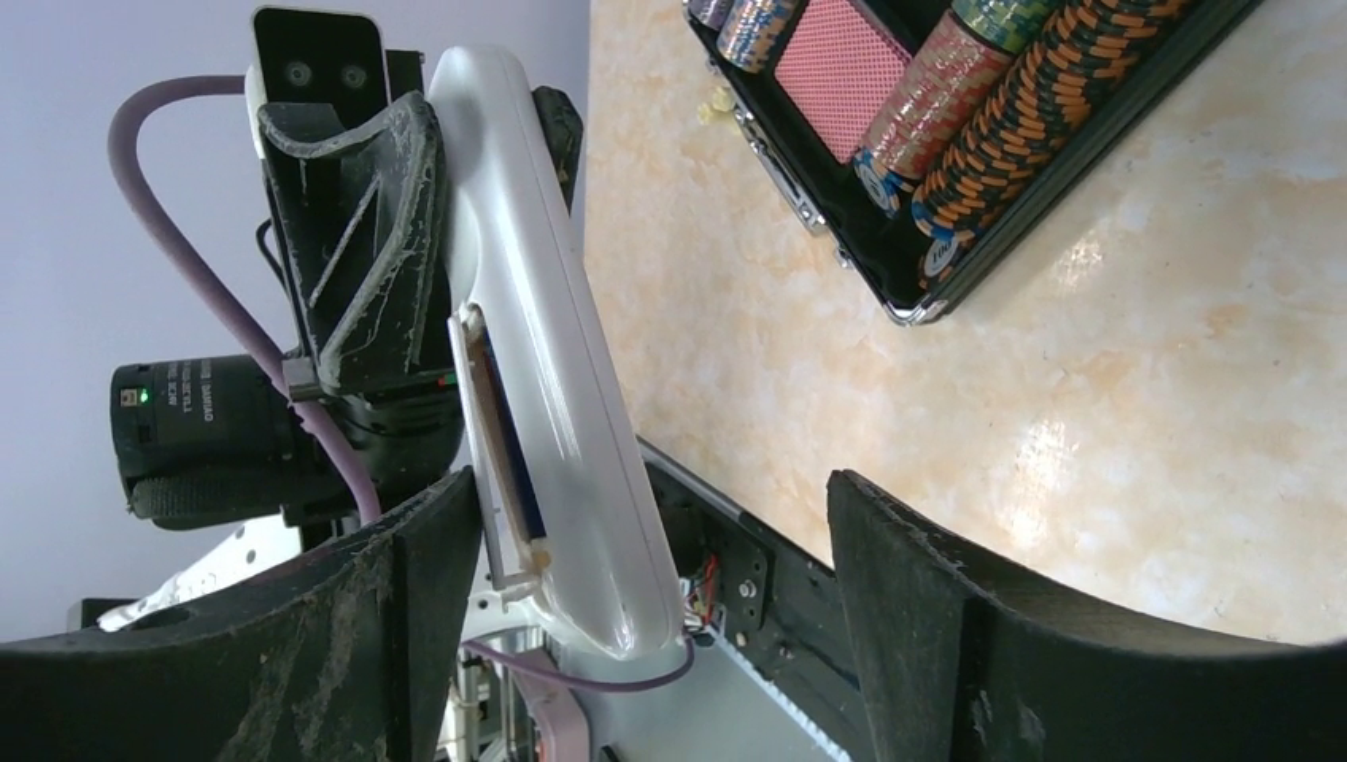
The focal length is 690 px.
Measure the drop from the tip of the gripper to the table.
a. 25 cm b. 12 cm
a. 25 cm
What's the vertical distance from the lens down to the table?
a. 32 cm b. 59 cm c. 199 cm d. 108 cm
a. 32 cm
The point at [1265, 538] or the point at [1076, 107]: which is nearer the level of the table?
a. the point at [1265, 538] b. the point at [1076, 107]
a. the point at [1265, 538]
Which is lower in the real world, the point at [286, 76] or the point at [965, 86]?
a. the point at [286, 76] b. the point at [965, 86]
b. the point at [965, 86]
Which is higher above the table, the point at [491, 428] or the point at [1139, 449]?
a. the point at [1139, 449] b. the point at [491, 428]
b. the point at [491, 428]
